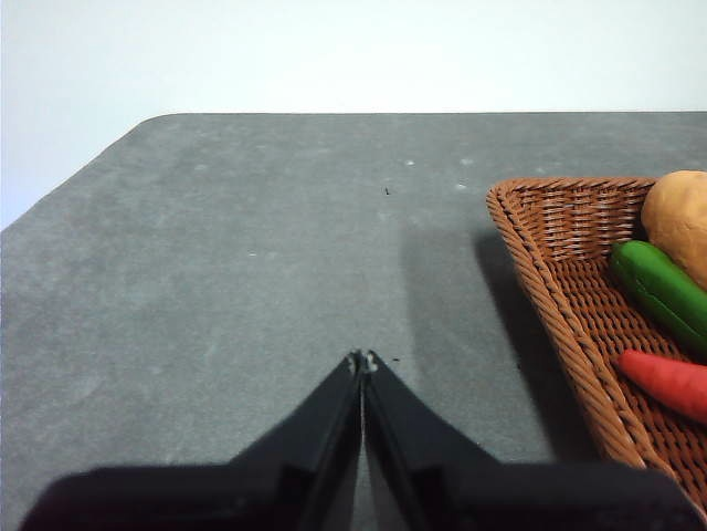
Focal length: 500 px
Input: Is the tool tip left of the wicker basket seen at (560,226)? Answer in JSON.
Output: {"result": true}
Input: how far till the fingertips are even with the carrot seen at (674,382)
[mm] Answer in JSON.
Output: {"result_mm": 104}
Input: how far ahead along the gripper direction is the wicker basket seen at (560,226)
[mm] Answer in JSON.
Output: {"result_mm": 261}
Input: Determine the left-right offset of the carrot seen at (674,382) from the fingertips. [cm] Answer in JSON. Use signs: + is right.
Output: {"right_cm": 15}
